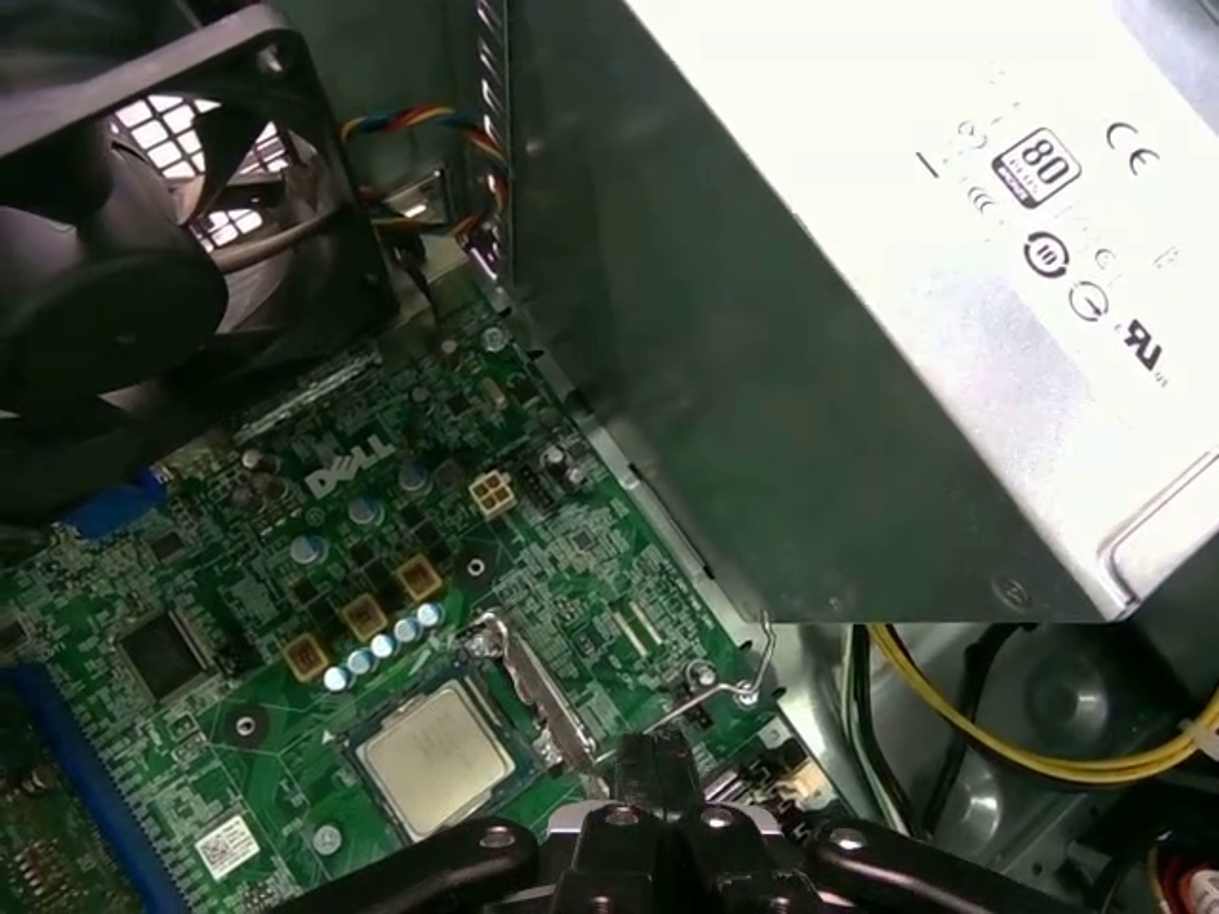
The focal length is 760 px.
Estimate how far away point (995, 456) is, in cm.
9.4
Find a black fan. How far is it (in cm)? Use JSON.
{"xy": [155, 229], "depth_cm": 12.2}
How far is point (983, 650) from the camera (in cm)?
24.4
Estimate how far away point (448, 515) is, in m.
0.225
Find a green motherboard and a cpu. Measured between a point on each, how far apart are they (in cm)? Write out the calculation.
Green motherboard: at (250, 574), depth ≈ 21.5 cm
Cpu: at (440, 756), depth ≈ 20.5 cm
Gap in the image plane ≈ 7.5 cm
Depth gap = 21.5 − 20.5 = 1.0 cm
Total distance = √(gap in the image plane² + depth gap²) = √(7.5² + 1.0²) = 7.6 cm
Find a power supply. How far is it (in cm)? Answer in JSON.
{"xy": [915, 250], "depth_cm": 9.9}
